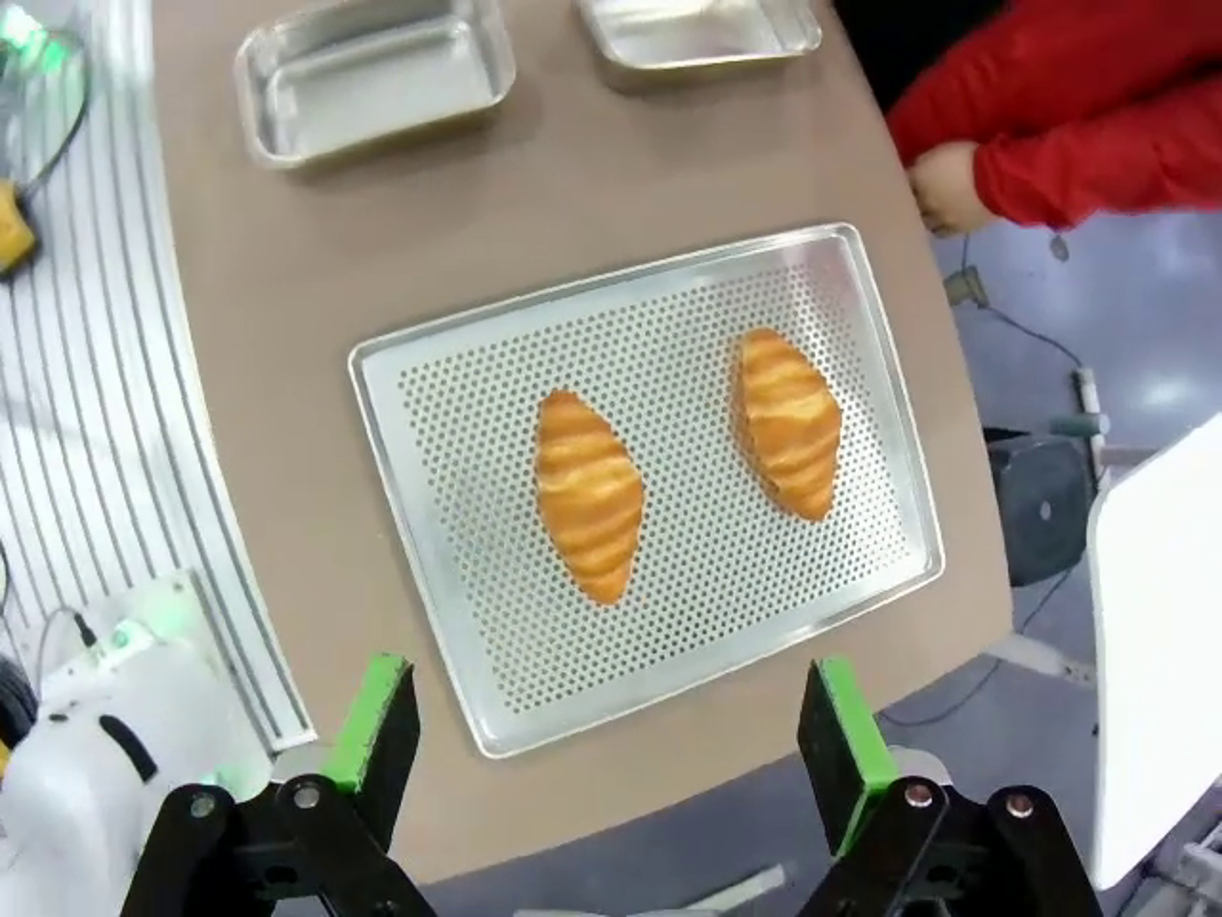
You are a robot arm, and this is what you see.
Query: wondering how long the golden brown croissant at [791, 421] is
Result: 13.6 cm
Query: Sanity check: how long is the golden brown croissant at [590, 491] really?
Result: 12.6 cm
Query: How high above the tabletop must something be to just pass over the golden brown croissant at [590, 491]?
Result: 4.9 cm
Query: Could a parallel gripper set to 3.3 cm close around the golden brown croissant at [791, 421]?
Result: no
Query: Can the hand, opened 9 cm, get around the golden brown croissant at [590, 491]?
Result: yes
